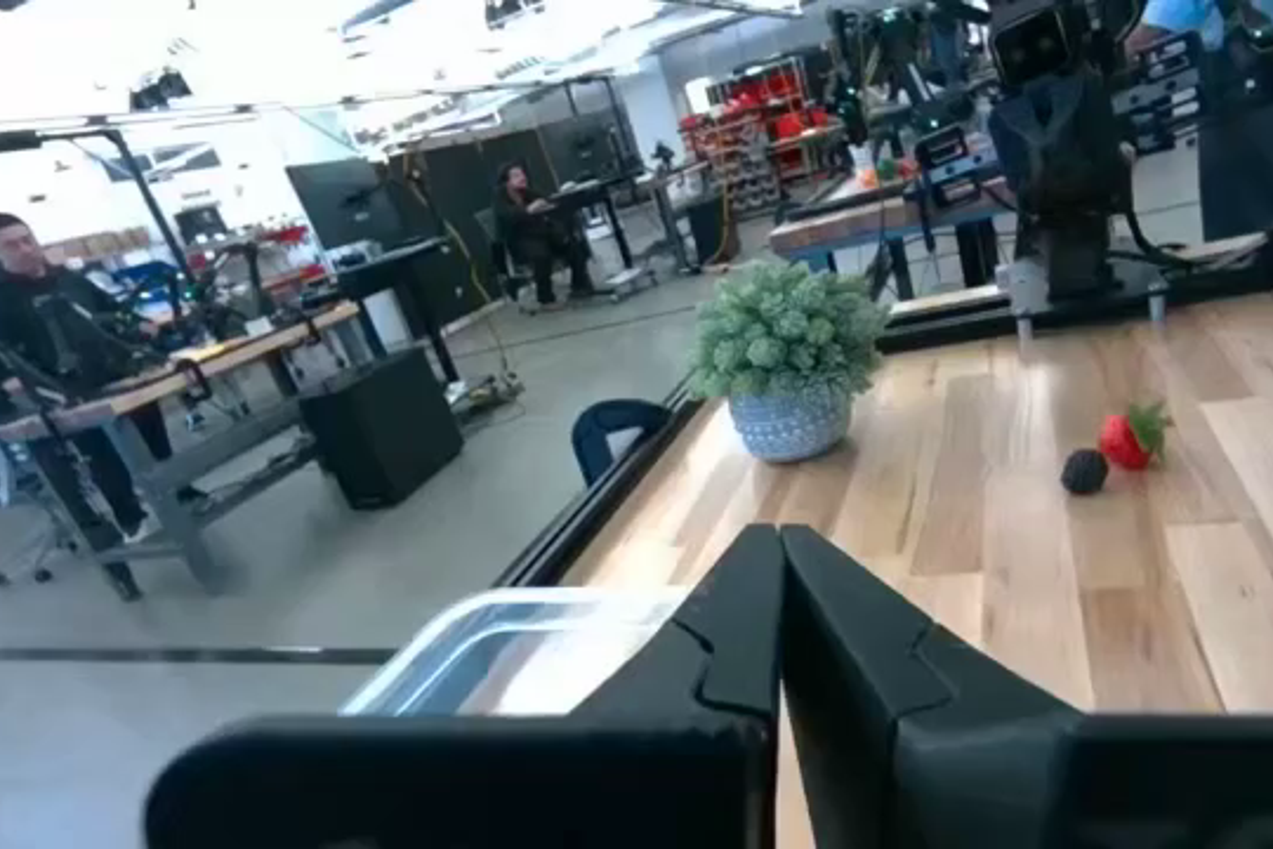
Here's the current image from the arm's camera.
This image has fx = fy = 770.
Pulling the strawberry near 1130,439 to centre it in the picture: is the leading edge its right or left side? left
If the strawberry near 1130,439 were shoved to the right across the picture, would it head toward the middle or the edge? the edge
